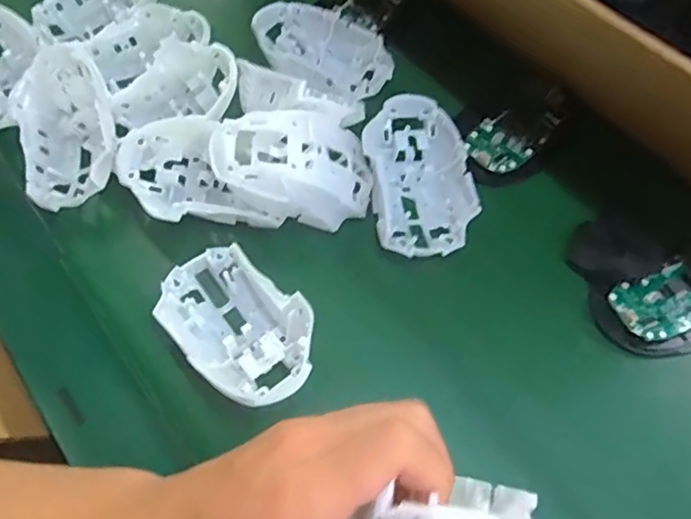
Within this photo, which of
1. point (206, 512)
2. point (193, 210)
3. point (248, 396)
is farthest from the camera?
point (193, 210)

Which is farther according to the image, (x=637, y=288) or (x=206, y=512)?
(x=637, y=288)

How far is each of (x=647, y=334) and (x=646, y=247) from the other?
2.40 inches

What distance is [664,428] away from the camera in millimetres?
365

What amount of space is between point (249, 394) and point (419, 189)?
193mm

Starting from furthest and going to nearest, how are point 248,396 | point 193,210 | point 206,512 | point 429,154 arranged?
point 429,154, point 193,210, point 248,396, point 206,512

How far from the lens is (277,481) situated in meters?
0.21

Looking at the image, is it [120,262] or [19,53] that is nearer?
[120,262]

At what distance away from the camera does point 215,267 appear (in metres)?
0.38

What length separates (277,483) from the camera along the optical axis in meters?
0.20

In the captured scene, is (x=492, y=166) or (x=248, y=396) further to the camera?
(x=492, y=166)

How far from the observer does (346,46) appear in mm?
479

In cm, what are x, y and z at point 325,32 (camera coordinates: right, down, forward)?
(-1.6, -18.1, 48.1)

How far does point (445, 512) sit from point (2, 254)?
1.084 ft

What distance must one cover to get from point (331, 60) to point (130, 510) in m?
0.37

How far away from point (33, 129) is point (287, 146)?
18.3 centimetres

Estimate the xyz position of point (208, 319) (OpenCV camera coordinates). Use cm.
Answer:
(-8.5, 3.7, 37.3)

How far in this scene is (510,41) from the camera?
1.499 feet

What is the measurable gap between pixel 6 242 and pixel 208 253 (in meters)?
0.14

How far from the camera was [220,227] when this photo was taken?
41.9 centimetres

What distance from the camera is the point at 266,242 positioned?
421mm

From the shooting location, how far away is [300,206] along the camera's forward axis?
0.38m

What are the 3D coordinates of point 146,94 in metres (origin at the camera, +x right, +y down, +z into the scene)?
(-0.146, -0.121, 0.439)
